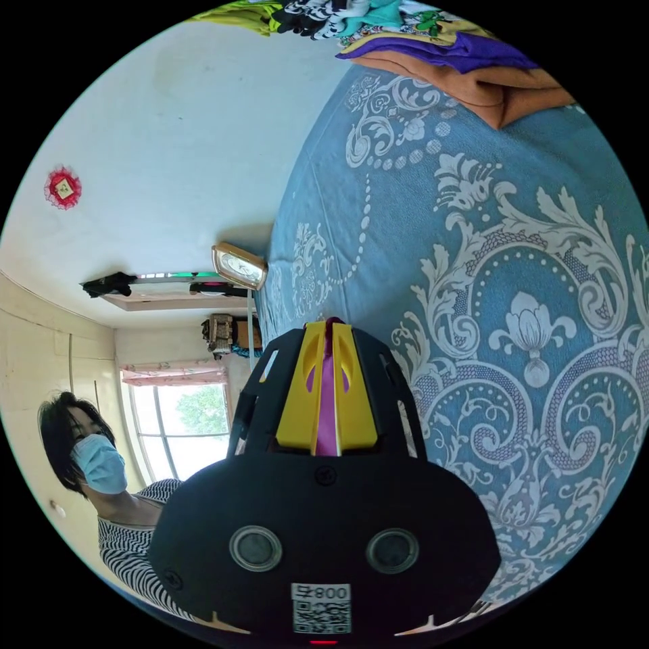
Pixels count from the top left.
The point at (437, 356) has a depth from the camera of 9.7 in.
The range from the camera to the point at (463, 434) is 7.8 in.
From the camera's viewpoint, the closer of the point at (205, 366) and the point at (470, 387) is the point at (470, 387).
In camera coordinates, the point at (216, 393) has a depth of 155.0 in.
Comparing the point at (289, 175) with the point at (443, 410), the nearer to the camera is the point at (443, 410).
